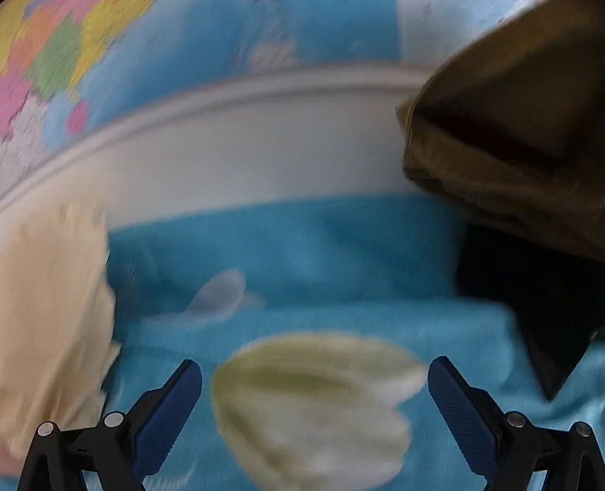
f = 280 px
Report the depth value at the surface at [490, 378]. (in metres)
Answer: Its depth is about 0.138 m.
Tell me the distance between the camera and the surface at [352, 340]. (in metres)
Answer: The camera is 0.174 m from the surface at [352, 340].
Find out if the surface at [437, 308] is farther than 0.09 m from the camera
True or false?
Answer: True.
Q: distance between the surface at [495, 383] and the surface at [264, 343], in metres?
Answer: Around 0.159 m.
